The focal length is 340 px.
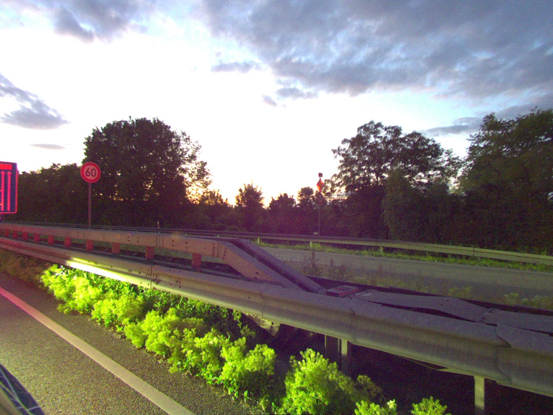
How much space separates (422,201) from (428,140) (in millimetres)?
18479

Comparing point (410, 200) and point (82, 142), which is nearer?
point (410, 200)

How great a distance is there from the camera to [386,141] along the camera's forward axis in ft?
108

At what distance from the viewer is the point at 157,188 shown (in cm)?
3332

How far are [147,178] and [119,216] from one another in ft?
31.9

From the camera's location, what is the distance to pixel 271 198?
3079 inches

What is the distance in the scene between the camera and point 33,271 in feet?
23.6

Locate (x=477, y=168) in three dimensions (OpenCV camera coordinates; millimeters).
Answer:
(10285, -1951, 17581)

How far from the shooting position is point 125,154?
33.9 m

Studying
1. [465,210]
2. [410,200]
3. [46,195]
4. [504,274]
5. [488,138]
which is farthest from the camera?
[46,195]

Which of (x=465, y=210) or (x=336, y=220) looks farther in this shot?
(x=336, y=220)

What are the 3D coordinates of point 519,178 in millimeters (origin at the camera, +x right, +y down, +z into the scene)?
(10344, -1205, 14566)

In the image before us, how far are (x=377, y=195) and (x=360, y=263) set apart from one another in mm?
20397

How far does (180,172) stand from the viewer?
37.5 m

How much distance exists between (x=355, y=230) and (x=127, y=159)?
893 inches

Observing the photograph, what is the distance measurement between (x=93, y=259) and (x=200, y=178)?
3048 centimetres

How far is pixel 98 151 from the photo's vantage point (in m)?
37.8

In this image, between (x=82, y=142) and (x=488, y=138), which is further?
(x=82, y=142)

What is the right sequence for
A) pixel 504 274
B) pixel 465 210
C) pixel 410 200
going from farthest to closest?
pixel 410 200, pixel 465 210, pixel 504 274

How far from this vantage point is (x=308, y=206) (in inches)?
1448

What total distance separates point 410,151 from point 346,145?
6233 mm

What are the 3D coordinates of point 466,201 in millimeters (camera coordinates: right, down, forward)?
(9809, -329, 17720)

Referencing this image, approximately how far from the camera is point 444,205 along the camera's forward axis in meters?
17.5
